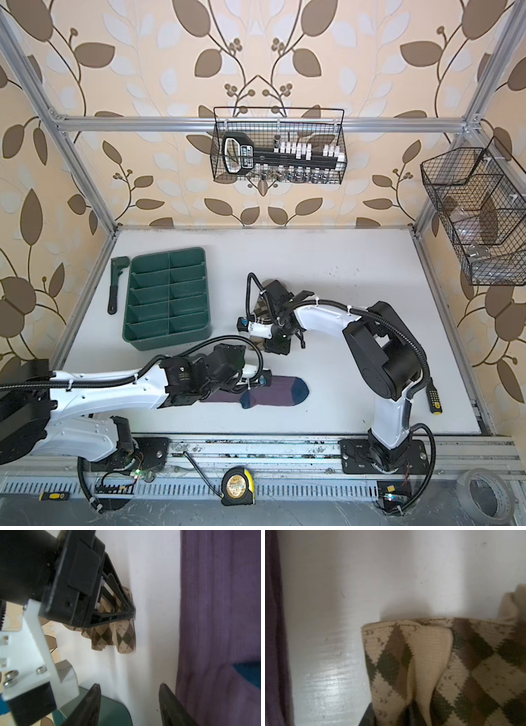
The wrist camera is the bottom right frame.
### To aim at the crumpled argyle sock at (x=495, y=681), where should the TCP go, across and up or down? A rough figure will do. Use a full sentence.
In the wrist camera view, aligning the jaws with the crumpled argyle sock at (x=495, y=681) takes a move of 0.07 m right and 0.02 m up.

